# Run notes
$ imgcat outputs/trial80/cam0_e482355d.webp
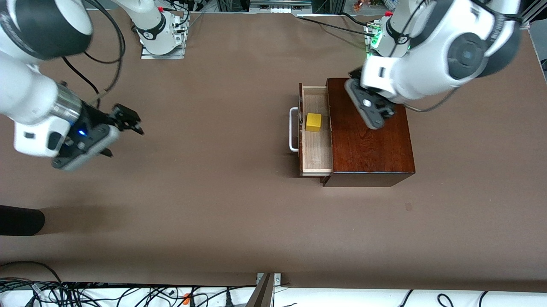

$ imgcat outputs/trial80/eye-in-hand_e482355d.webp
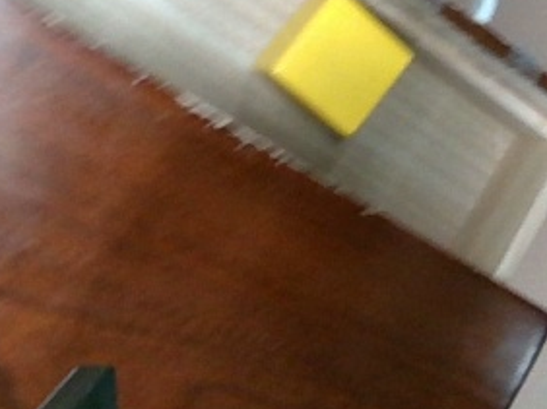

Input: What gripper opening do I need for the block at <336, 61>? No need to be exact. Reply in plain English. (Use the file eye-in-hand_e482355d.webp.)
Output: Edge to edge, the block at <336, 61> spans 2 inches.
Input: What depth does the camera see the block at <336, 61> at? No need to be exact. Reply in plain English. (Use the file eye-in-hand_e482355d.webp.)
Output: The camera sees the block at <336, 61> at a depth of 14 inches.
